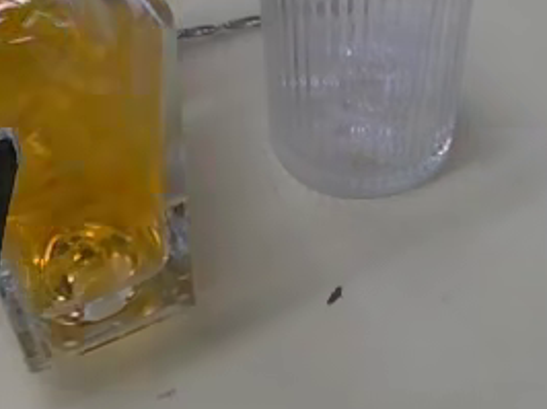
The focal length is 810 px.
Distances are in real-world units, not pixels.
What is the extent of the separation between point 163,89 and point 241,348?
97mm

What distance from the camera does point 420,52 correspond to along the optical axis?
0.240m

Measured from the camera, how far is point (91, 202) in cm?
19.7

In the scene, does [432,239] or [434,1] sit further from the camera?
[432,239]

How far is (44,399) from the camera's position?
243 millimetres

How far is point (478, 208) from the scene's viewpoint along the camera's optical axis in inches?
11.16

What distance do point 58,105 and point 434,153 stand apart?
0.151 meters

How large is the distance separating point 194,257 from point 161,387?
47 millimetres

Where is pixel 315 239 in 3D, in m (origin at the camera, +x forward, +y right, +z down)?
(0.278, 0.014, 0.011)

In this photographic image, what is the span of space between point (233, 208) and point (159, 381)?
0.068 metres

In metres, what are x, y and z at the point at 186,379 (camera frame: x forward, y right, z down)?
(0.247, -0.026, 0.051)

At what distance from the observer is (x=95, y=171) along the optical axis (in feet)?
0.623

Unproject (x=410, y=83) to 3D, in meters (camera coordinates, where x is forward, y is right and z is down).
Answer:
(0.248, 0.042, -0.038)

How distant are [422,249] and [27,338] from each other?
12.8cm

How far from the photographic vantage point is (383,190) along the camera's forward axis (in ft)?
0.932

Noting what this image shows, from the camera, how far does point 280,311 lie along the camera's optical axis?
0.261 meters

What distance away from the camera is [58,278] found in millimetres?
208

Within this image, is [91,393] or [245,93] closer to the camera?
[91,393]

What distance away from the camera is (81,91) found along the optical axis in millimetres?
171

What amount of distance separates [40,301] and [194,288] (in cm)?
6.4
